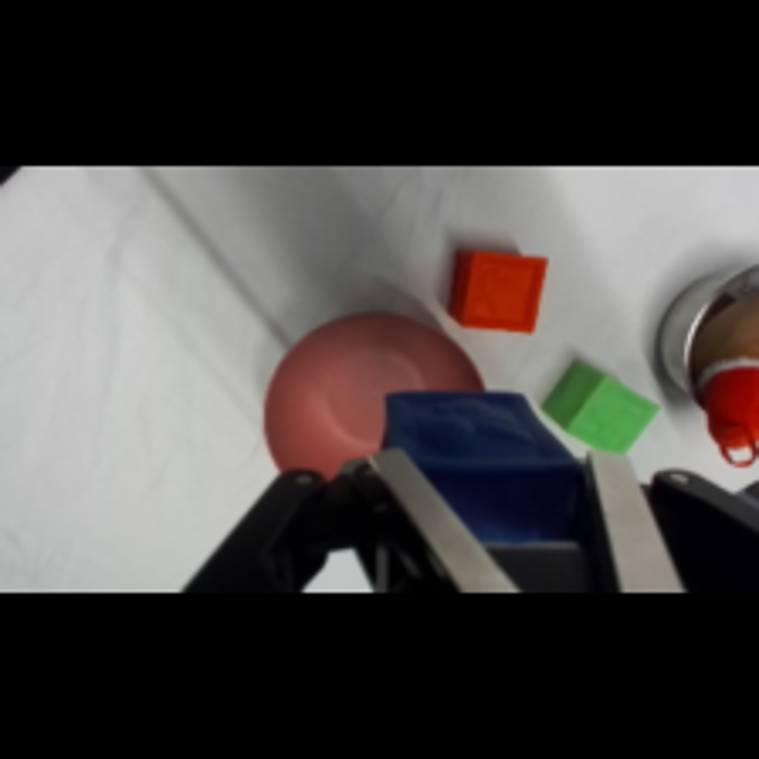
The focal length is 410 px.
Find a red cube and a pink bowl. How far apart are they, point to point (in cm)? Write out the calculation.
Red cube: at (499, 289), depth ≈ 29.7 cm
Pink bowl: at (347, 394), depth ≈ 36.3 cm
Offset in the image plane ≈ 14.0 cm
Depth offset = 36.3 - 29.7 = 6.6 cm
Distance = sqrt(offset in the image plane^2 + depth offset^2) = sqrt(14.0^2 + 6.6^2) = 15.5 cm
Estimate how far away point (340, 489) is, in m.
0.111
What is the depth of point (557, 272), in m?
0.343
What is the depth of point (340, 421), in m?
0.369
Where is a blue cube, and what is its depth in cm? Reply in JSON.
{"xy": [482, 469], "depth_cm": 11.9}
